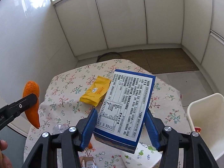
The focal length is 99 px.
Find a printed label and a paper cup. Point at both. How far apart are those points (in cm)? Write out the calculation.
Printed label: at (127, 106), depth: about 11.2 cm
Paper cup: at (143, 161), depth: about 15.8 cm
Gap in the image plane: about 13.9 cm
Depth gap = 15.8 - 11.2 = 4.6 cm
Straight-line distance = sqrt(gap in the image plane^2 + depth gap^2) = sqrt(13.9^2 + 4.6^2) = 14.6 cm
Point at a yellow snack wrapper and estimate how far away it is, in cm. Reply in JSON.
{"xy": [95, 94], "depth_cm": 32.0}
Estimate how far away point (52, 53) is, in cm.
63.2
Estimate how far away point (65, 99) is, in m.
0.340
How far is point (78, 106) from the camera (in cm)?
31.8
